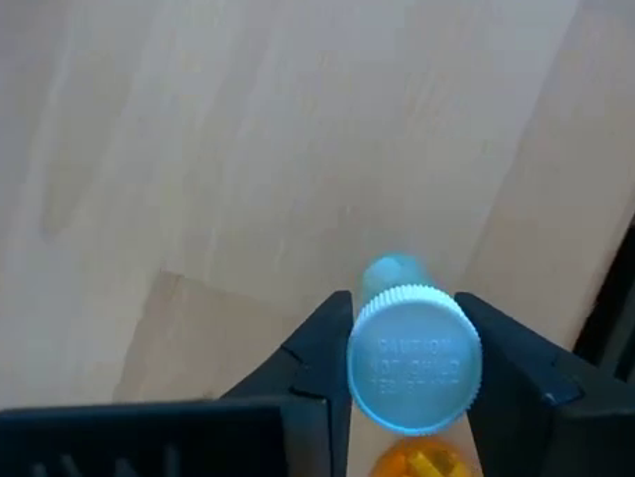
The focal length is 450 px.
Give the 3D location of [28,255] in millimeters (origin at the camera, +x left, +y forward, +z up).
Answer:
(92, 153, -5)

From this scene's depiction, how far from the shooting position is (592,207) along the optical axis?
145 millimetres

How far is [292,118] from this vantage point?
0.14 m

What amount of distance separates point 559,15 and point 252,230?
0.12m

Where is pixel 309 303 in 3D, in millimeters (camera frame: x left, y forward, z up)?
(2, 152, -22)

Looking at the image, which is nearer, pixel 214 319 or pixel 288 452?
pixel 288 452

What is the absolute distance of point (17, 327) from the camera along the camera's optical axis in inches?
6.16

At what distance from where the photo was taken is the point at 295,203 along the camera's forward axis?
0.484ft

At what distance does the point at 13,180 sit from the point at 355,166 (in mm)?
107

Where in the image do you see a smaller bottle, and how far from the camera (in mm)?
(393, 273), 139 mm

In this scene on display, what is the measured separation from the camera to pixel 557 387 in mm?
59

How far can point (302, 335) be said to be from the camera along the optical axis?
0.264ft

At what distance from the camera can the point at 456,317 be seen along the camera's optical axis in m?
0.08

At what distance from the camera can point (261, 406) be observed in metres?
0.04

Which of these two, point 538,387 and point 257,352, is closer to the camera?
point 538,387

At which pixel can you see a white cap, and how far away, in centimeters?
(417,362), 8.0 centimeters

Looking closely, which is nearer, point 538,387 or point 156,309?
point 538,387
